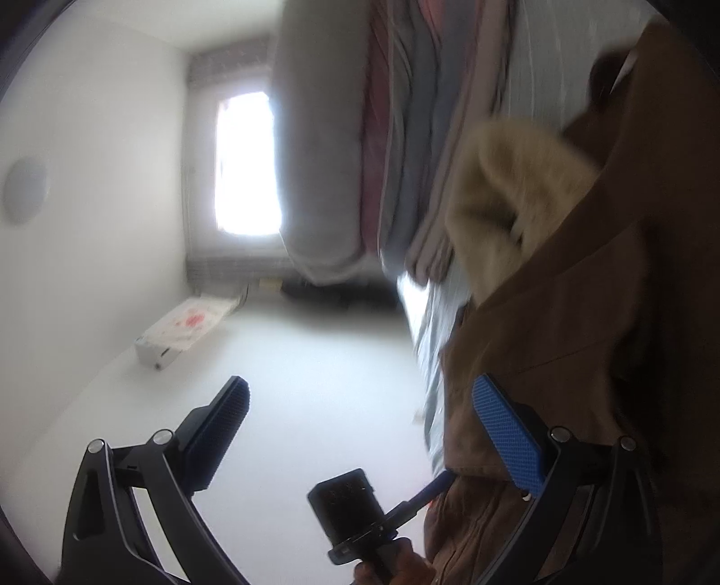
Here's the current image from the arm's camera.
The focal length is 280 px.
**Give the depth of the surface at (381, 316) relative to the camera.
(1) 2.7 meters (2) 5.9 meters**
1

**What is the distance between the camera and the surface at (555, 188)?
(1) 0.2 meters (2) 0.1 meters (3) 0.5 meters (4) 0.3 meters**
1

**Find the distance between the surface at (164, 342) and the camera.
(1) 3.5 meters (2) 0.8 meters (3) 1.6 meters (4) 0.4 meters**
3

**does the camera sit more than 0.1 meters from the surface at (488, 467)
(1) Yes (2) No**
1

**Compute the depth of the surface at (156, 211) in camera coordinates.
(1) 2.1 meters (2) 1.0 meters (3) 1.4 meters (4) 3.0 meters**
1

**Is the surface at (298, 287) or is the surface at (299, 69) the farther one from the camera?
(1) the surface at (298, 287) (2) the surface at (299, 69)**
1

